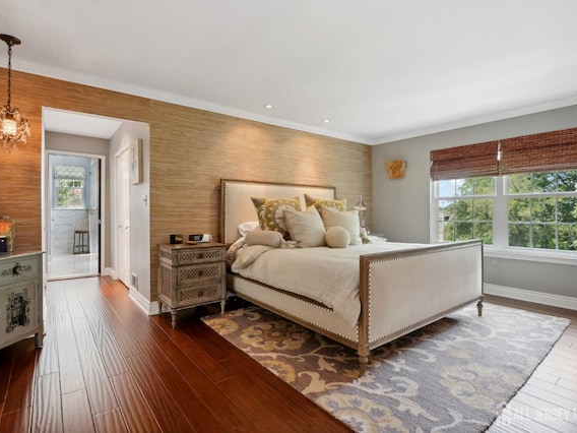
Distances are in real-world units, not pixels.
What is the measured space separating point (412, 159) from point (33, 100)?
511 cm

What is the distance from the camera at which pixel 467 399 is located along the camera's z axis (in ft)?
6.12

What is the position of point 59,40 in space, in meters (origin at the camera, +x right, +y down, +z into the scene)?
(-1.80, -1.38, 2.32)

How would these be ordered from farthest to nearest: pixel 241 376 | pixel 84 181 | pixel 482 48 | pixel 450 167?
pixel 84 181 → pixel 450 167 → pixel 482 48 → pixel 241 376

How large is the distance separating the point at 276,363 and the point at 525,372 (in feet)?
5.75

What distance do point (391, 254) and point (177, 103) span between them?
9.45 feet

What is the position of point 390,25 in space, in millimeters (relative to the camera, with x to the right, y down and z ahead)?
(732, -1372, 2213)

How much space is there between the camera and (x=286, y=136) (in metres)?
4.56

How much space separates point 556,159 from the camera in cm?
381

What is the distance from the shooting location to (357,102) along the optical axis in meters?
3.77

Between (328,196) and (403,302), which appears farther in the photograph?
(328,196)

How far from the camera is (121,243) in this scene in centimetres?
467

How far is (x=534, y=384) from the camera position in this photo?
6.76 ft

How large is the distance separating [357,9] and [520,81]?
2.28 meters

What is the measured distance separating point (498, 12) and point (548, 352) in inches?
102

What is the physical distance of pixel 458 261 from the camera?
3.03 meters

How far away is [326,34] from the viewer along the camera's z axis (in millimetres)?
2294

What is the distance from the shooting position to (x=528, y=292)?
13.2ft

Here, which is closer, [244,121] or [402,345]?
[402,345]

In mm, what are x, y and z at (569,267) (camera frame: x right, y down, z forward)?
(3335, 609, 3731)

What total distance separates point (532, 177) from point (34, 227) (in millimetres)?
5724

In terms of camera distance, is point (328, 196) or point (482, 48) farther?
point (328, 196)

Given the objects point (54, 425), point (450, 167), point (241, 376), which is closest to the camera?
point (54, 425)
